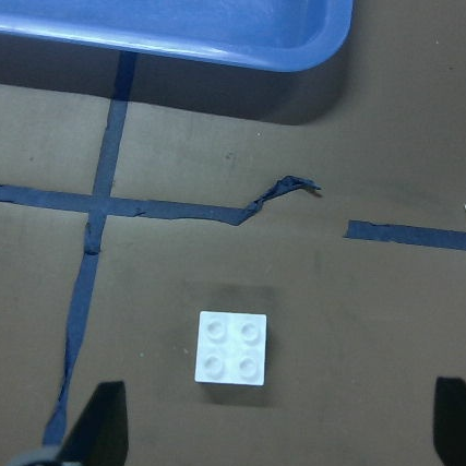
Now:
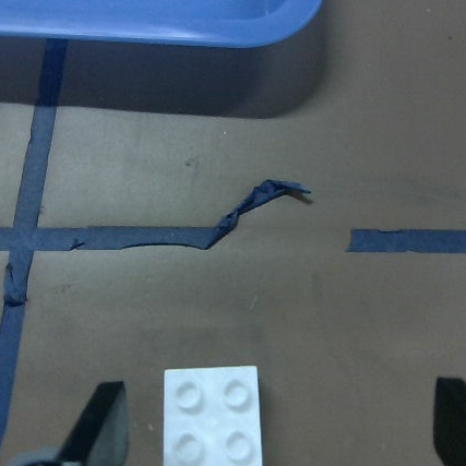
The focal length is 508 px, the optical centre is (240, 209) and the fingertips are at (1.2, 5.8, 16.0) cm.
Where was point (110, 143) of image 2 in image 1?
[168, 135]
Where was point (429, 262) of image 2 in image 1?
[406, 251]
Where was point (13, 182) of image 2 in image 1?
[93, 160]
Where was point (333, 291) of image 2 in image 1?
[329, 267]
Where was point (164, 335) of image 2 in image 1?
[200, 286]
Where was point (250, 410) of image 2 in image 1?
[258, 345]
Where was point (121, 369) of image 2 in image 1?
[167, 308]
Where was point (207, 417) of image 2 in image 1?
[228, 346]
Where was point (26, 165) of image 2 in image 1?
[103, 147]
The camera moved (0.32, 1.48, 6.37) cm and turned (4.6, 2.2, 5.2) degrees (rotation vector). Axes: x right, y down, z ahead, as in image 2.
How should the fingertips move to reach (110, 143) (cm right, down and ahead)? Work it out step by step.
Same point in image 1: (168, 135)
Lens distortion: small
With the camera's turn undone = (168, 135) rotated by (-4.6, -2.2, -5.2) degrees = (144, 184)
Shift in y = 184 − 143 = 41 px
Pixels from centre = 184 − 209 = -25 px
Depth = (focal length × move down − pixels from centre × move ahead) ÷ shift = (508 × 1.48 − (-25) × 6.37) ÷ 41 = (751.84 − (-159.25)) ÷ 41 = 911.09 ÷ 41 = 22.2 cm
Right of the camera = (x − centre x) × depth ÷ focal length = (110 − 240) × 22.2 ÷ 508 = -5.7 cm
Down from the camera = (y − centre y) × depth ÷ focal length = (143 − 209) × 22.2 ÷ 508 = -2.9 cm
Offset = (right, down, depth) − fingertips = (-5.7, -2.9, 22.2) − (1.2, 5.8, 16.0) = (-6.9, -8.7, 6.2) cm
Between the fingers? no
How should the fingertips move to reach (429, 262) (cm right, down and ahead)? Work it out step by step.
Same point in image 1: (406, 251)
Lens distortion: small
With the camera's turn undone = (406, 251) rotated by (-4.6, -2.2, -5.2) degrees = (391, 277)
Shift in x = 391 − 429 = -38 px
Pixels from centre = 391 − 240 = 151 px
Depth = (focal length × move right − pixels from centre × move ahead) ÷ shift = (508 × 0.32 − 151 × 6.37) ÷ (-38) = (162.56 − 961.87) ÷ (-38) = -799.31 ÷ (-38) = 21.0 cm
Right of the camera = (x − centre x) × depth ÷ focal length = (429 − 240) × 21.0 ÷ 508 = 7.8 cm
Down from the camera = (y − centre y) × depth ÷ focal length = (262 − 209) × 21.0 ÷ 508 = 2.2 cm
Offset = (right, down, depth) − fingertips = (7.8, 2.2, 21.0) − (1.2, 5.8, 16.0) = (6.6, -3.6, 5.0) cm
Between the fingers? no
